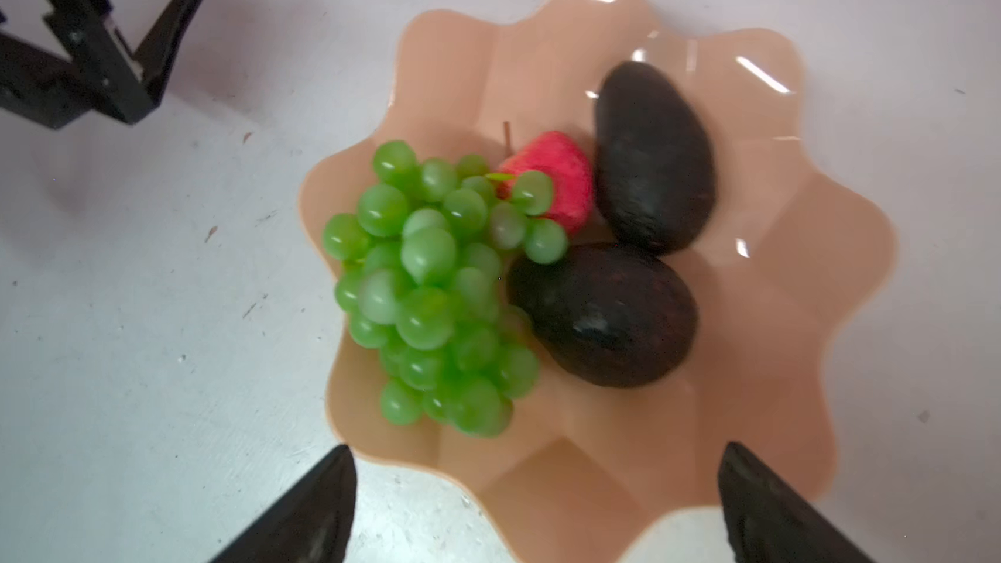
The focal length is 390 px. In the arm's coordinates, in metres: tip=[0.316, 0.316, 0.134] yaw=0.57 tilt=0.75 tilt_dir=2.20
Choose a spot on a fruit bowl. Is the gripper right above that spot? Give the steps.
Fruit bowl: at (603, 459)
Spot straight below the gripper: (548, 411)
Offset right in the image: about 0.024 m
Offset up in the image: about -0.018 m
Image right, in the arm's axes = (cos(yaw), sin(yaw)) = (cos(0.57), sin(0.57)) = (0.842, 0.540)
Image up, in the arm's axes = (-sin(yaw), cos(yaw)) = (-0.540, 0.842)
Move = offset right * image right + offset up * image up = 0.024 * (0.842, 0.540) + (-0.018) * (-0.540, 0.842) = (0.030, -0.002) m
Target = tip + move = (0.316, 0.316) + (0.030, -0.002) = (0.346, 0.314) m
Length of the move = sqrt(0.030^2 + (-0.002)^2) = 0.030 m
Lined up (within 0.02 m)? 0.030 >= 0.02, so no
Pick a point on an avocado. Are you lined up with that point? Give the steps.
Avocado: at (654, 164)
Spot straight below the gripper: (548, 411)
Offset right in the image: about 0.049 m
Offset up in the image: about 0.101 m
Image right, in the arm's axes = (cos(yaw), sin(yaw)) = (cos(0.57), sin(0.57)) = (0.842, 0.540)
Image up, in the arm's axes = (-sin(yaw), cos(yaw)) = (-0.540, 0.842)
Move = offset right * image right + offset up * image up = 0.049 * (0.842, 0.540) + 0.101 * (-0.540, 0.842) = (-0.013, 0.112) m
Target = tip + move = (0.316, 0.316) + (-0.013, 0.112) = (0.303, 0.428) m
Length of the move = sqrt((-0.013)^2 + 0.112^2) = 0.113 m
Lined up (within 0.02 m)? 0.113 >= 0.02, so no
